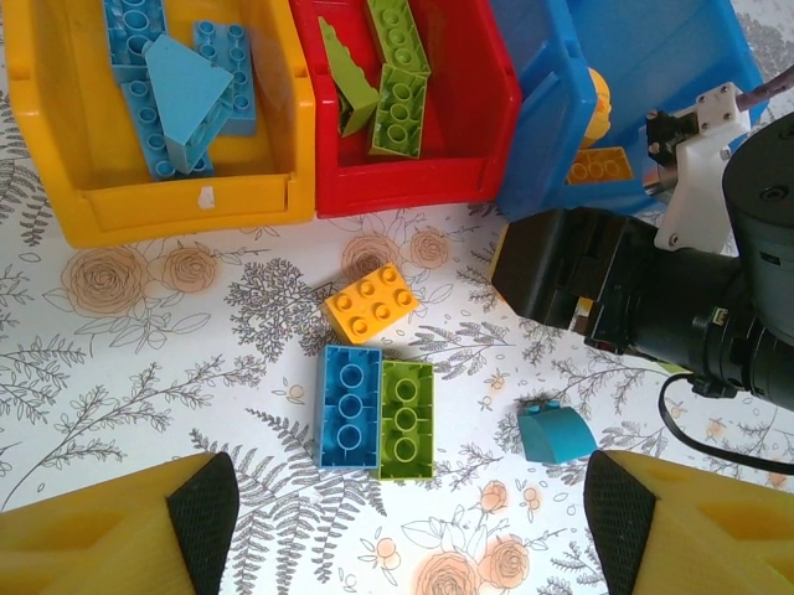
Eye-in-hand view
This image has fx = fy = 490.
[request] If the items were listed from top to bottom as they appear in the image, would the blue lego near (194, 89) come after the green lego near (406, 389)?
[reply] no
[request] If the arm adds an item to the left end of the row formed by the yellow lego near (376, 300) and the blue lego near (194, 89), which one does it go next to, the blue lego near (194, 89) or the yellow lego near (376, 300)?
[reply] the blue lego
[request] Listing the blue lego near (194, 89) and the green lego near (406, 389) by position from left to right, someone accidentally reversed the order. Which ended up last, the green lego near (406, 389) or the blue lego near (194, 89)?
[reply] the blue lego
